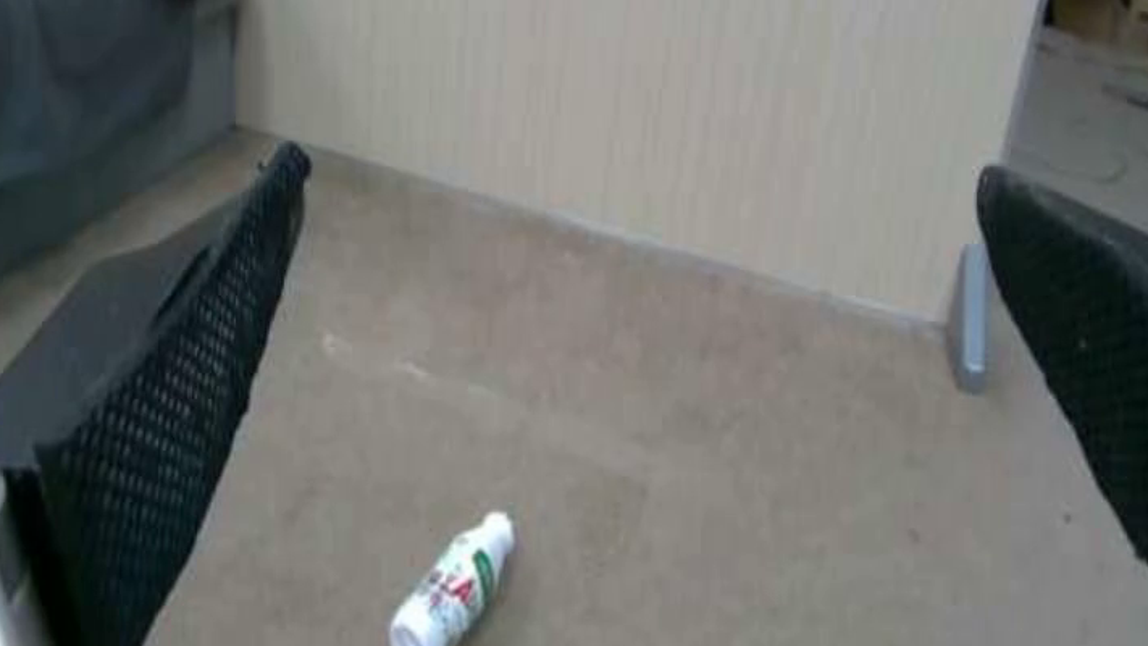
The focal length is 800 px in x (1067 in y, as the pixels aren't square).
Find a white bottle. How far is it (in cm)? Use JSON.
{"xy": [448, 603], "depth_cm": 62.8}
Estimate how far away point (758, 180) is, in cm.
121.8
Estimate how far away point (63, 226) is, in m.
1.031
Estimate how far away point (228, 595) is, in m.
0.661
